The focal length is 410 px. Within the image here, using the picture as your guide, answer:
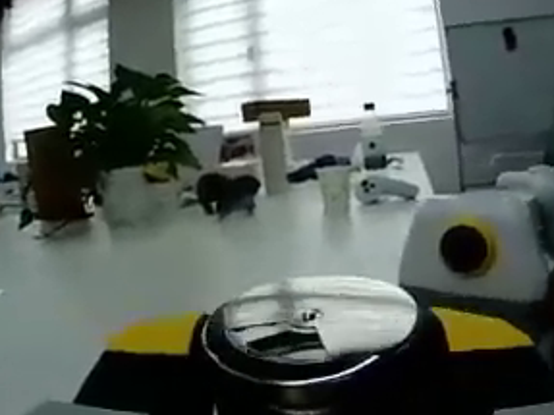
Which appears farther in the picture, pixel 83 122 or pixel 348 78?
pixel 348 78

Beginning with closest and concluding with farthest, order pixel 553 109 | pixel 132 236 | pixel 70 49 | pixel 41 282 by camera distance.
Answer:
pixel 41 282 < pixel 132 236 < pixel 553 109 < pixel 70 49

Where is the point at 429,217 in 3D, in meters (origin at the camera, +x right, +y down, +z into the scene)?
(0.068, 0.006, 0.175)

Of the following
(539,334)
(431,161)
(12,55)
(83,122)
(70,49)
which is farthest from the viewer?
(12,55)

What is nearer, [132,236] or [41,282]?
[41,282]

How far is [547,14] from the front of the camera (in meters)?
1.51

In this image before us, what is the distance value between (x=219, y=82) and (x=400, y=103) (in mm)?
1181

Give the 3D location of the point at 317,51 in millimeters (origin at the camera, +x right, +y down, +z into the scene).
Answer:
(235, -933, 2290)

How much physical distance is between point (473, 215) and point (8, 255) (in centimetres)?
78.9

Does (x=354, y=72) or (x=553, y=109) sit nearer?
(x=553, y=109)

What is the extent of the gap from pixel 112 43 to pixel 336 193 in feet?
8.86

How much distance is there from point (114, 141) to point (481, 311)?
87.1 centimetres

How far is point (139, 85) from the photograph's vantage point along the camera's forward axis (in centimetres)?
88.7

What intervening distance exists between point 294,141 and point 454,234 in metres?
2.29

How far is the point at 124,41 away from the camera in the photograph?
2.72m

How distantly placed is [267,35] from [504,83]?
4.796ft

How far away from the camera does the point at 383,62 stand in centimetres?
216.6

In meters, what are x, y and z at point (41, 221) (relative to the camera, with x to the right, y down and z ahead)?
(-0.653, 0.064, 0.990)

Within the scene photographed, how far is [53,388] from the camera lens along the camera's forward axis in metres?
0.27

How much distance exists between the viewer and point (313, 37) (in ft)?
7.49

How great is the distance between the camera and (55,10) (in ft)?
9.93

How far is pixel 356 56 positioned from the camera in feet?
7.28

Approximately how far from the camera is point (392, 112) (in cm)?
221.7
